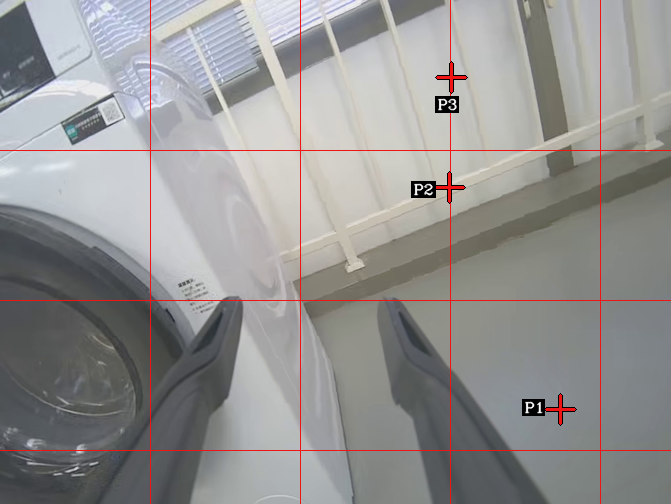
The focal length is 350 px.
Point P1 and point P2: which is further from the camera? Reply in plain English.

Point P2 is the more distant one.

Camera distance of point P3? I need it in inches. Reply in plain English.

Around 43.6 in.

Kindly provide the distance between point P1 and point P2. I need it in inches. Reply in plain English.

About 28.7 in, straight-line.

